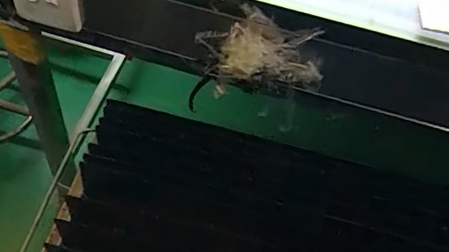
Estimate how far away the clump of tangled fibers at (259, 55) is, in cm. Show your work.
Edges: (197, 33), (323, 33)
True span: about 14.8 cm
Apparent span = 323 - 197 = 126 px
Focal length: about 460 px
Depth = focal length * true span / apparent span = 460 * 14.8 / 126 = 54.0 cm
